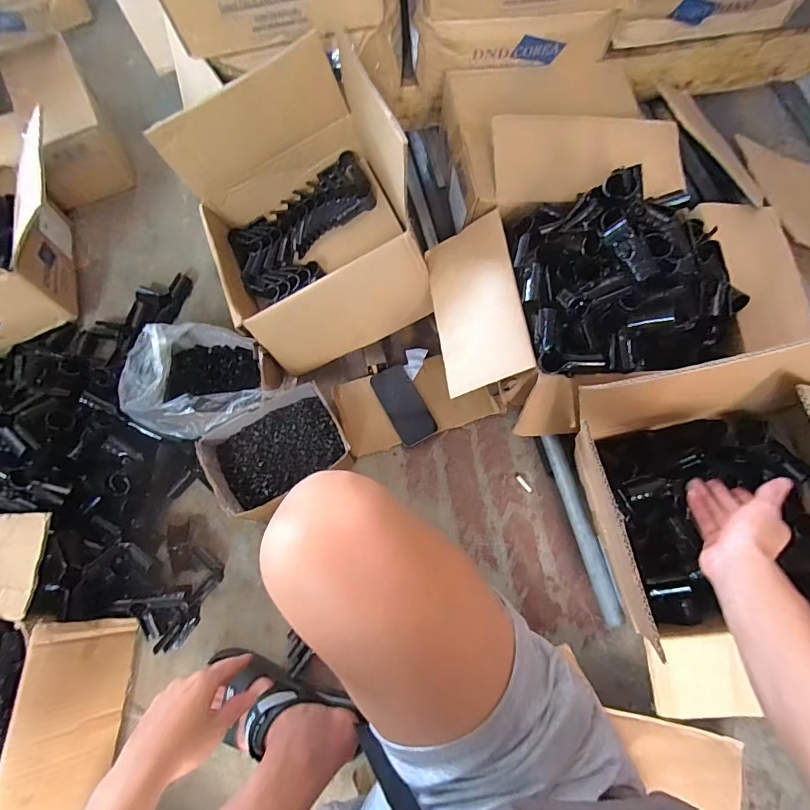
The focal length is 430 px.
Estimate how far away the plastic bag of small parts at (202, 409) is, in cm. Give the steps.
Opposite edges: (117, 393), (266, 394)
Actual span across the line of sight ≈ 25.1 cm
Span in pixels = √((266 − 117)² + (394 − 393)²) = 149 px
Depth = focal length × actual span ÷ span in pixels = 430 × 25.1 ÷ 149 = 72.4 cm
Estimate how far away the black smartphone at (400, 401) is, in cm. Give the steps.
Opposite edges: (383, 369), (423, 441)
Actual span across the line of sight ≈ 14.9 cm
Span in pixels = √((423 − 383)² + (441 − 369)²) = 82 px
Depth = focal length × actual span ÷ span in pixels = 430 × 14.9 ÷ 82 = 78.1 cm
